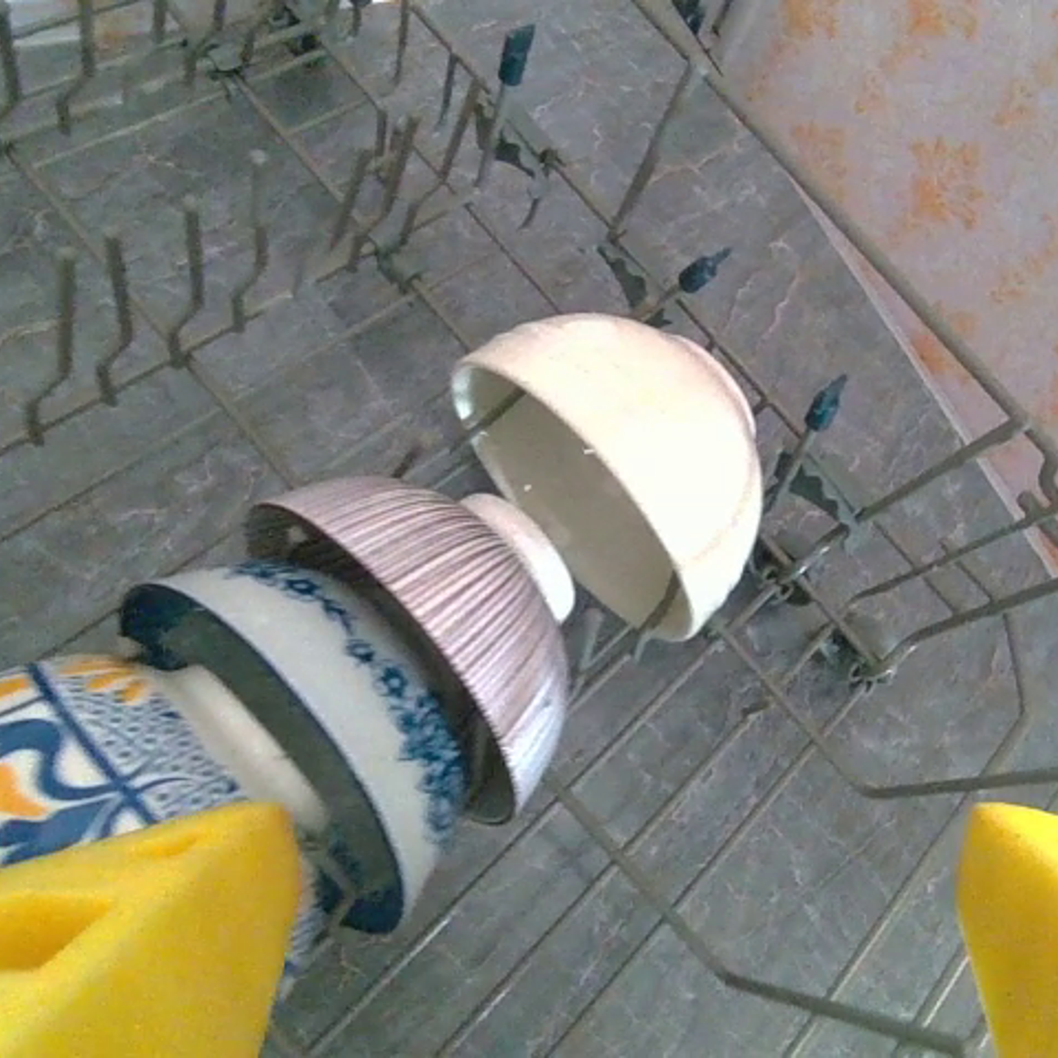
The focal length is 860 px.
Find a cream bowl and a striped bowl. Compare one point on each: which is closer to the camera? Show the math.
Cream bowl: pixel (611, 428), depth ≈ 22.5 cm
Striped bowl: pixel (406, 545), depth ≈ 18.7 cm
Compare the depths: 18.7 < 22.5
Answer: striped bowl
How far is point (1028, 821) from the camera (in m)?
0.084
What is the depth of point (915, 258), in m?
0.517
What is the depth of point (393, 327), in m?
0.379
